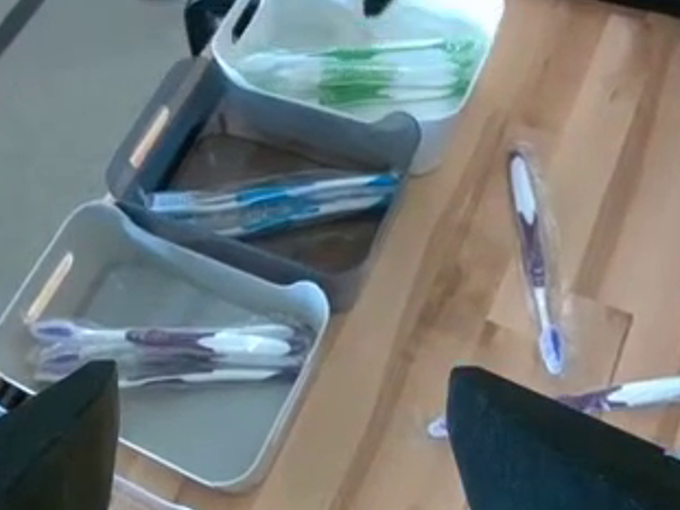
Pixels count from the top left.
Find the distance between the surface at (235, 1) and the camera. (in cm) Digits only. 61.7
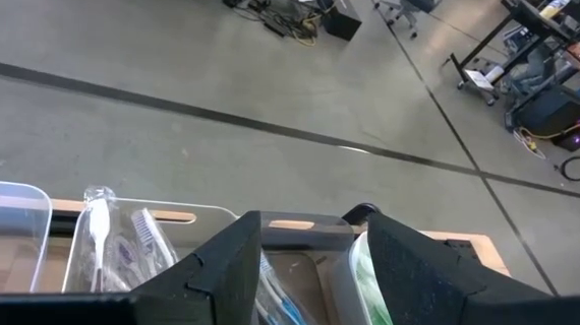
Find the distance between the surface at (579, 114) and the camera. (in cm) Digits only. 349.3
